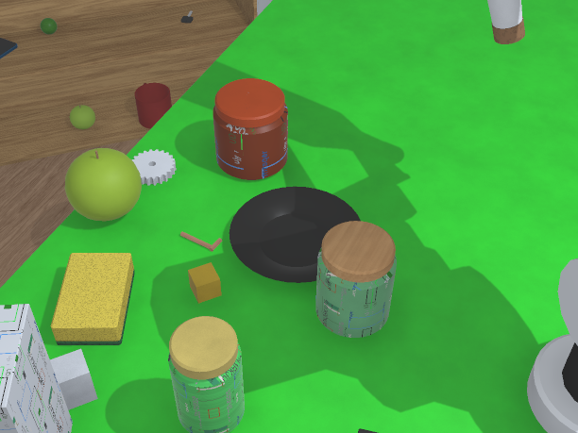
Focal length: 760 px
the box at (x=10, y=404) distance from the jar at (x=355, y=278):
31.4 cm
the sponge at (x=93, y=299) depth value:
75.4 cm
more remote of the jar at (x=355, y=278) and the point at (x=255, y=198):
the point at (x=255, y=198)
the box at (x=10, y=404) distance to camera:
52.0 cm
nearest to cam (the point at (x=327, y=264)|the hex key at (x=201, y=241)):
the point at (x=327, y=264)
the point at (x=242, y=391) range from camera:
66.6 cm
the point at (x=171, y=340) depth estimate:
62.6 cm
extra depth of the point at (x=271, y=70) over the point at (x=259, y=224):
23.5 cm
